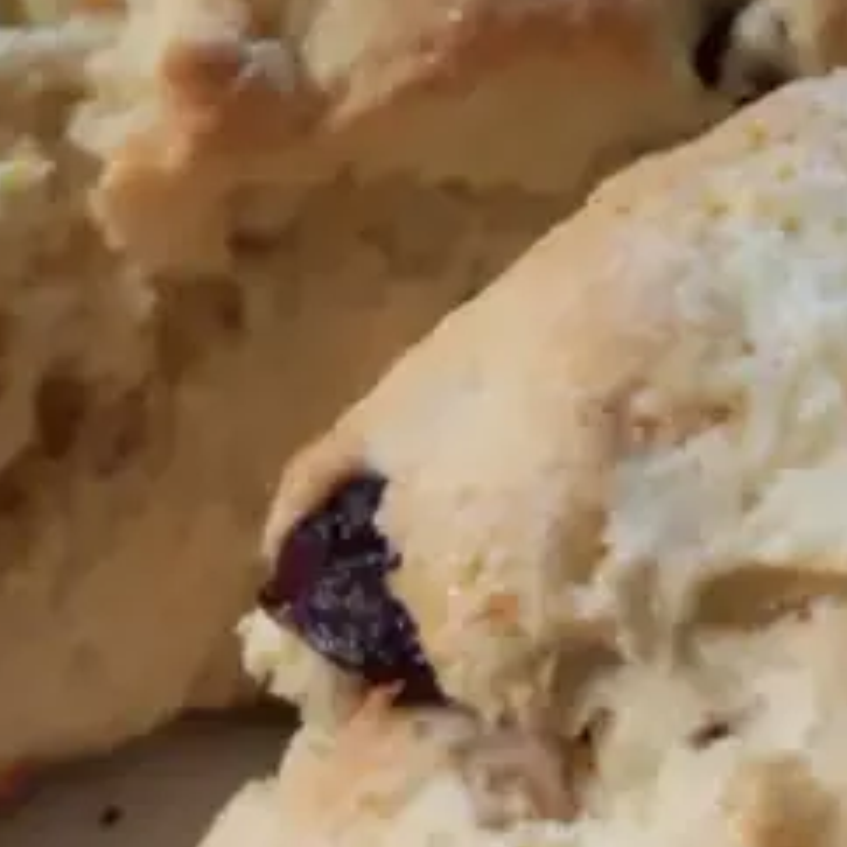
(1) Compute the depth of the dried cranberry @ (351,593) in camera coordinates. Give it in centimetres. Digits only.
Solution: 22.6
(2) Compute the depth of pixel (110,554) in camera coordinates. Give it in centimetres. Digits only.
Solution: 26.0
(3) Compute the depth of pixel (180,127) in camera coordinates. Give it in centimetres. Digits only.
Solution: 25.8
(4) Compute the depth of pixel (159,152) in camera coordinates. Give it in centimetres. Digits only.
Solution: 25.8
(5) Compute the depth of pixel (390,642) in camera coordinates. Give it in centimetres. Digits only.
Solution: 22.5
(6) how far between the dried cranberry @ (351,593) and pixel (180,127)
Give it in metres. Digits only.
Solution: 0.044
